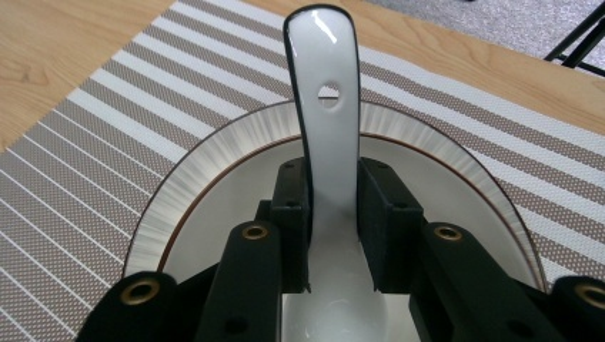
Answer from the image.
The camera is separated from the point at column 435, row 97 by 0.211 m.
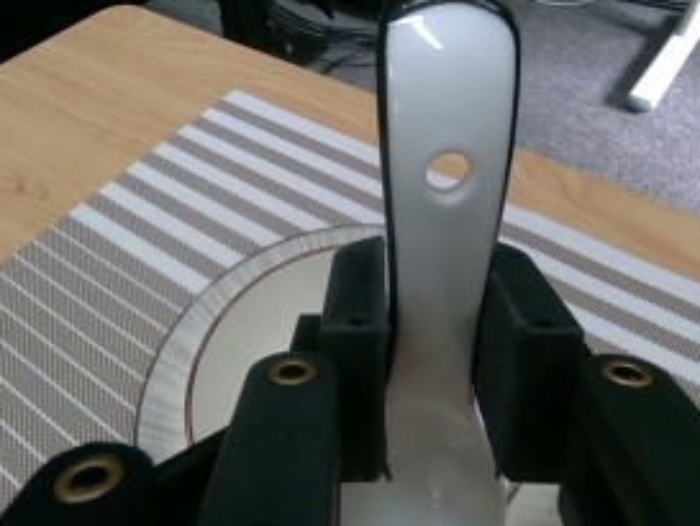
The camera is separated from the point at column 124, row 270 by 0.314 m.
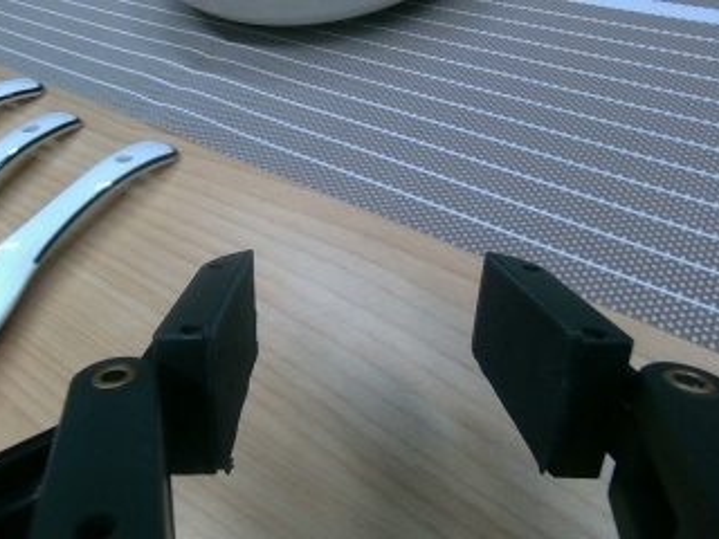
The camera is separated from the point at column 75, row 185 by 0.166 m.
